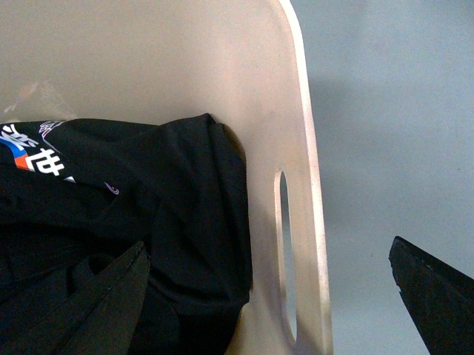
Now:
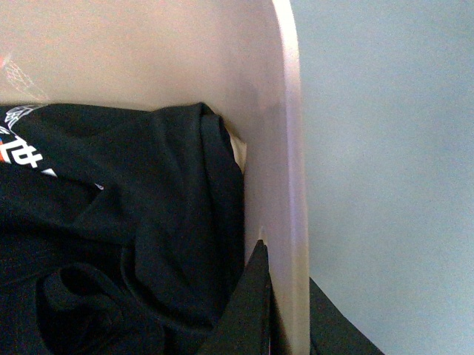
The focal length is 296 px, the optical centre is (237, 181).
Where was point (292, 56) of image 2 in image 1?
moved
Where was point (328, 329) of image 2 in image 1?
on the gripper
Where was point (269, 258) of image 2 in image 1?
on the gripper
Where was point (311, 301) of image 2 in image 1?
on the gripper
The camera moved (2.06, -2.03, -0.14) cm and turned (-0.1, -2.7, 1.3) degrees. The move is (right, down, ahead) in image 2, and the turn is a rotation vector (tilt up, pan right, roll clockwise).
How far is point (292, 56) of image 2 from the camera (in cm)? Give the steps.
Match in image 1: it moved, so can't triangulate
Estimated depth ~ 6.5 cm
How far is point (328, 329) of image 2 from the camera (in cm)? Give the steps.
Match in image 1: it moves with the camera, so can't triangulate
Estimated depth ~ 6.3 cm
